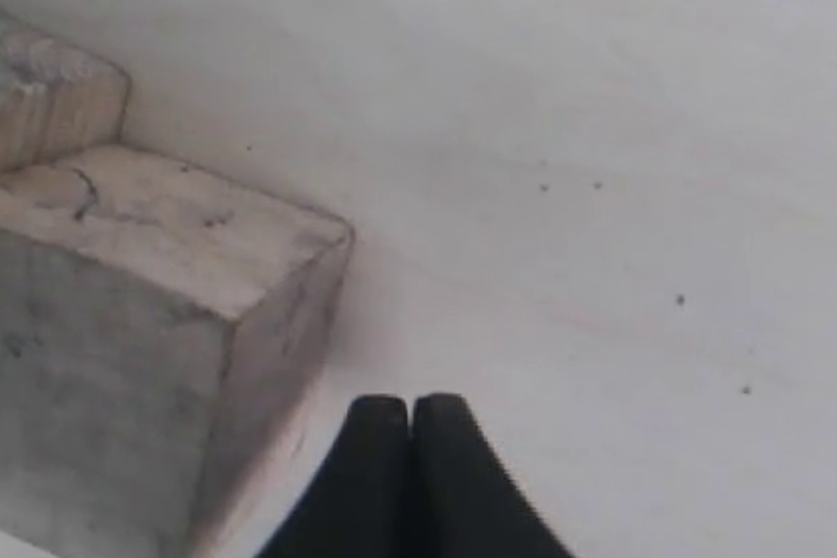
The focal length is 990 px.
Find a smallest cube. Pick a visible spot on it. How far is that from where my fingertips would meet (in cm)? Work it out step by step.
Where the fingertips would meet: pixel (400, 454), depth ≈ 12.0 cm
Smallest cube: pixel (123, 308), depth ≈ 10.4 cm
Forward = object depth − fingertip depth = 10.4 − 12.0 = -1.6 cm
Right of the fingertips ≈ -2.9 cm
Down from the fingertips ≈ -2.0 cm
Straight-line distance = √(forward² + right² + down²) = √((-1.6)² + (-2.9)² + (-2.0)²) = 3.9 cm
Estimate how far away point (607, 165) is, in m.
0.13
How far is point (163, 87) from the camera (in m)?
0.14
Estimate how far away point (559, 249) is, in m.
0.13
